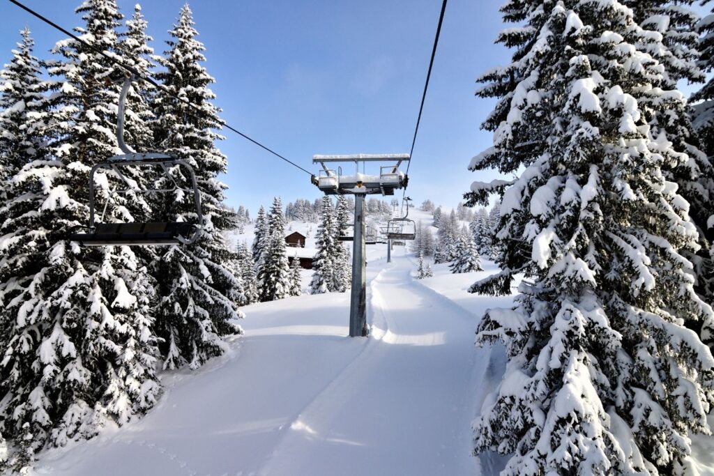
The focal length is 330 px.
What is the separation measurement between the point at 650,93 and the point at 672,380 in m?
4.93

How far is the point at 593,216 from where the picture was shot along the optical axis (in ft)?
16.1

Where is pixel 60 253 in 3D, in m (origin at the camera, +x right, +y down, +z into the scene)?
(-7.96, 0.41, 8.94)

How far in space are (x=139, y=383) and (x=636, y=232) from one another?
12.5 m

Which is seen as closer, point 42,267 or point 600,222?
point 600,222

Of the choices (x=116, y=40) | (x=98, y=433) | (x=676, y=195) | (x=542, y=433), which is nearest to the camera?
(x=542, y=433)

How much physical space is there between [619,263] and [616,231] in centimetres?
60

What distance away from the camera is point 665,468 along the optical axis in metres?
5.29

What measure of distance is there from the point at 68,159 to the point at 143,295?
443 cm

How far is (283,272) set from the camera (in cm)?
3728

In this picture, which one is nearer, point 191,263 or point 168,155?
point 168,155

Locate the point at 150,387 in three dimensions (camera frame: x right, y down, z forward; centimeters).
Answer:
(-616, 446, 997)

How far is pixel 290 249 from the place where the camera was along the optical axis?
73.3 meters

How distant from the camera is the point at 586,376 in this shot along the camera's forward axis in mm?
4484

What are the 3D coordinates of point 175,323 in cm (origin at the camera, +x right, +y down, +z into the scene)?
(-670, 314, 1230)

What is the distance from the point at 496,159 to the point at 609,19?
125 inches

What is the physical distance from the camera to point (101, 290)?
9.67 metres

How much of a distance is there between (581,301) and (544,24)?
5.01 meters

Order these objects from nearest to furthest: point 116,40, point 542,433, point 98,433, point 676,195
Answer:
point 542,433, point 676,195, point 98,433, point 116,40

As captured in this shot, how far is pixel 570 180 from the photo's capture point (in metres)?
5.26

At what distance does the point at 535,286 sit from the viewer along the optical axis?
609cm

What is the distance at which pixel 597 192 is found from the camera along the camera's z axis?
16.4 ft

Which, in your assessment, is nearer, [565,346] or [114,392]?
[565,346]
